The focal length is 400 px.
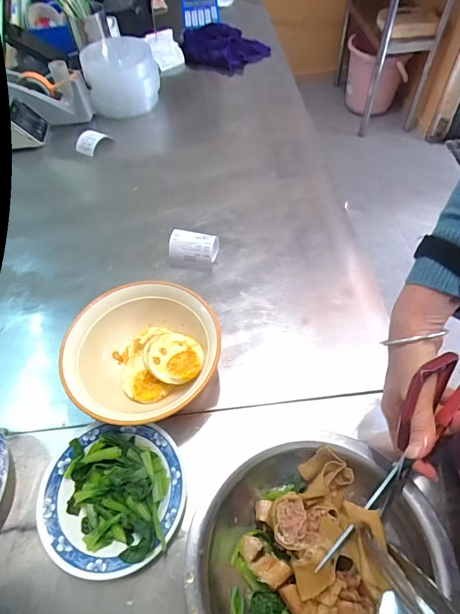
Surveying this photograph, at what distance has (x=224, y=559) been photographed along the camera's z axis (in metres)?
0.455

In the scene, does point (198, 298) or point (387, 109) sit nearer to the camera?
point (198, 298)

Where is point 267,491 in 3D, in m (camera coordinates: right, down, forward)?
(0.045, 0.224, 0.482)

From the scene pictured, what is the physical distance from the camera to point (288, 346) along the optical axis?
0.638 meters

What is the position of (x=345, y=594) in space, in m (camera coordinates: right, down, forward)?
(0.120, 0.300, 0.413)

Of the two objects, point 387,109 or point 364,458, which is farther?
point 387,109

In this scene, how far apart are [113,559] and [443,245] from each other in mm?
466

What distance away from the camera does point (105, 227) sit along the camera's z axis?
76.1 cm

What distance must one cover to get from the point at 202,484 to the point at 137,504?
0.528ft

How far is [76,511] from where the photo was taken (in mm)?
461

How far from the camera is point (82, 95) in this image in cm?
95.4

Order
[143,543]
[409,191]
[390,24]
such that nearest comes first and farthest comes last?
[143,543] → [390,24] → [409,191]

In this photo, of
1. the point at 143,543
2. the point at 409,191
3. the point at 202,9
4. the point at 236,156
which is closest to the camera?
the point at 143,543

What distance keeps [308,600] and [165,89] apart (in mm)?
1100

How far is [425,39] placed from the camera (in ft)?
5.335

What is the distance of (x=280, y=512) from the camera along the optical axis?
0.433m

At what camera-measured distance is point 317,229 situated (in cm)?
73.3

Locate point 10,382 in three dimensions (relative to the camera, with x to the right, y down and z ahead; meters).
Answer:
(-0.331, 0.114, 0.598)

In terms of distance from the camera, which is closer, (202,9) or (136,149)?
(136,149)

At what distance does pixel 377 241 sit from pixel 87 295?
1.429 metres

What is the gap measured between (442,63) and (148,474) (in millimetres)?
2143

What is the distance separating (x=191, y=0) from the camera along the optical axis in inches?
46.35

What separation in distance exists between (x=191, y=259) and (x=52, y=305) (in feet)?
0.813
